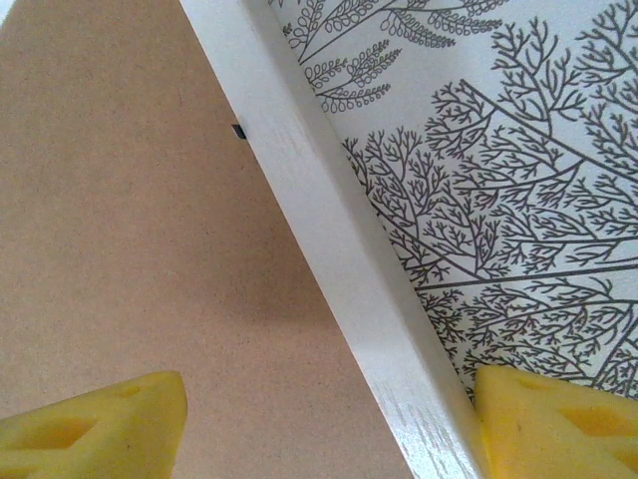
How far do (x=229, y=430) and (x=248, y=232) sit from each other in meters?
0.071

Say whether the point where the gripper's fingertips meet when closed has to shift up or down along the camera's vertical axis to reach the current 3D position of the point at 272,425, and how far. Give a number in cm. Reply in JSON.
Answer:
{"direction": "down", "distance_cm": 2.4}

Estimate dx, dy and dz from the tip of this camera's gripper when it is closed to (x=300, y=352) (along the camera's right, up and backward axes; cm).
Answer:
(-0.7, 0.2, -2.1)

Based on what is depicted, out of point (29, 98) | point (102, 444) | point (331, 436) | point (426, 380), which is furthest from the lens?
point (29, 98)

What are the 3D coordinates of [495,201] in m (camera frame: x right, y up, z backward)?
(0.038, 0.008, -0.084)

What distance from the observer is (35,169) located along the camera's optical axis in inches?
6.42

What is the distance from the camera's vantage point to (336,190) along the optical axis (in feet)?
0.291

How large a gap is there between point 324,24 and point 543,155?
0.059m

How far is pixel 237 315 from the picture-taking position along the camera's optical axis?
0.405 ft

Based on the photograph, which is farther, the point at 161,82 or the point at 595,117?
the point at 161,82

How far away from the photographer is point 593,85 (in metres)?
0.073

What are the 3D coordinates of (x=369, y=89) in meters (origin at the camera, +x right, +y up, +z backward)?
(0.011, 0.036, -0.092)

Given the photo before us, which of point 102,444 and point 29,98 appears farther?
point 29,98

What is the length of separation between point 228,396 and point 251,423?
1.2 cm

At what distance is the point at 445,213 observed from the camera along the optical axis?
8.9 cm

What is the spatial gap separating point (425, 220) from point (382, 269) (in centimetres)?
1.6

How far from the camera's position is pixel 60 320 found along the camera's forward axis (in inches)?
6.81

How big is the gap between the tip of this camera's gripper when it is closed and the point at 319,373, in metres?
0.020

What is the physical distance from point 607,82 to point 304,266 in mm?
78

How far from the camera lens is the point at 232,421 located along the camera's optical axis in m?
0.132

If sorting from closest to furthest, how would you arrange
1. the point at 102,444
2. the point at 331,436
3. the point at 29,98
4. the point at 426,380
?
the point at 102,444 < the point at 426,380 < the point at 331,436 < the point at 29,98

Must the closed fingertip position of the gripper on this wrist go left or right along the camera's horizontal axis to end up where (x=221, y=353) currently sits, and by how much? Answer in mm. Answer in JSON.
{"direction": "left", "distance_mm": 35}

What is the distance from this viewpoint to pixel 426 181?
0.295 ft

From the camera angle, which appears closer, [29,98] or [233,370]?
[233,370]

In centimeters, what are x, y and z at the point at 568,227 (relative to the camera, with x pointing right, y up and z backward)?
(5.0, 0.2, -7.8)

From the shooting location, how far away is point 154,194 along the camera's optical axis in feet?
0.434

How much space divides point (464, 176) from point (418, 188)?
10 millimetres
